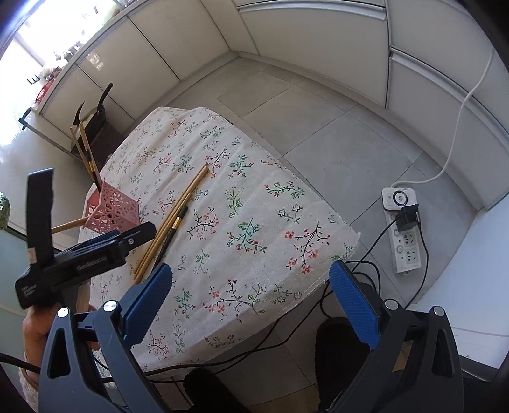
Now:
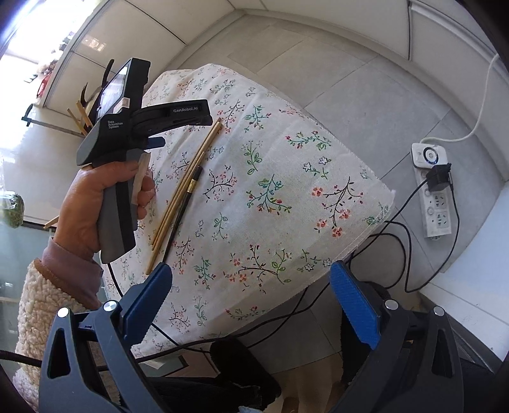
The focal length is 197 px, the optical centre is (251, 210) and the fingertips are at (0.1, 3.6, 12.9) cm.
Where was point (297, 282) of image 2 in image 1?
[271, 312]
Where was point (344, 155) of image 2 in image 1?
[315, 203]
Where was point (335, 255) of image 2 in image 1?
[305, 289]
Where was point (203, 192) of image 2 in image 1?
[187, 230]
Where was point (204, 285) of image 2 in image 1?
[184, 315]
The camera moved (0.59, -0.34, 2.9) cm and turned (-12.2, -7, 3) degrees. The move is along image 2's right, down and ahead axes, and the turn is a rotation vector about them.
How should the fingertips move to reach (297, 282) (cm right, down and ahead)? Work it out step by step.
Same point in image 1: (271, 312)
Lens distortion: too large to triangulate
Depth ≈ 18.9 cm
Right of the camera ≈ 4.8 cm
Down from the camera ≈ 7.4 cm
From the fingertips = (right, down, depth) - fingertips = (4.8, 7.4, 18.9) - (0.1, 3.6, 12.9) = (4.7, 3.8, 6.0) cm
Would closing now pinch that exact spot? no
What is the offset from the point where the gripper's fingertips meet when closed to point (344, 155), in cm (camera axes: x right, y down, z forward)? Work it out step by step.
Same point in image 1: (315, 203)
Lens distortion: too large to triangulate
Depth ≈ 18.6 cm
Right of the camera ≈ 9.9 cm
Down from the camera ≈ -5.8 cm
From the fingertips = (right, down, depth) - fingertips = (9.9, -5.8, 18.6) - (0.1, 3.6, 12.9) = (9.8, -9.4, 5.7) cm
Would closing now pinch that exact spot? no
